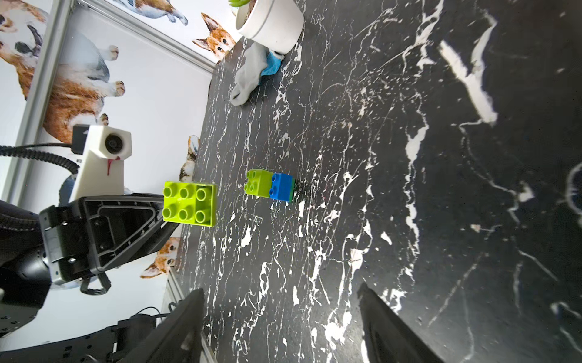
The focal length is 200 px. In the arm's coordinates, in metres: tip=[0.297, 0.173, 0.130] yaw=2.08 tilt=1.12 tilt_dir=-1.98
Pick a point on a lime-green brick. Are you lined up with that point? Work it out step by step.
Lime-green brick: pixel (188, 198)
Going straight down, the gripper lands at: (398, 284)
Gap right in the picture ≈ -0.083 m
Gap up in the picture ≈ 0.058 m
Picture right, in the arm's axes = (cos(yaw), sin(yaw)) = (cos(2.08), sin(2.08)) = (-0.487, 0.873)
Picture up, in the arm's axes = (-sin(yaw), cos(yaw)) = (-0.873, -0.487)
Move = gap right × picture right + gap up × picture up = -0.083 × (-0.487, 0.873) + 0.058 × (-0.873, -0.487) = (-0.010, -0.101) m
Goal = tip + move = (0.297, 0.173) + (-0.010, -0.101) = (0.287, 0.072) m
Length of the move = √((-0.010)² + (-0.101)²) = 0.101 m
Lined up (within 0.02 m)? 0.101 ≥ 0.02, so no
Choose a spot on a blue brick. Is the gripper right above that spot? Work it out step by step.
Blue brick: pixel (283, 182)
Going straight down, the gripper lands at: (398, 284)
Gap right in the picture ≈ -0.106 m
Gap up in the picture ≈ 0.103 m
Picture right, in the arm's axes = (cos(yaw), sin(yaw)) = (cos(2.08), sin(2.08)) = (-0.487, 0.873)
Picture up, in the arm's axes = (-sin(yaw), cos(yaw)) = (-0.873, -0.487)
Move = gap right × picture right + gap up × picture up = -0.106 × (-0.487, 0.873) + 0.103 × (-0.873, -0.487) = (-0.038, -0.143) m
Goal = tip + move = (0.297, 0.173) + (-0.038, -0.143) = (0.259, 0.030) m
Length of the move = √((-0.038)² + (-0.143)²) = 0.148 m
Lined up (within 0.02 m)? 0.148 ≥ 0.02, so no
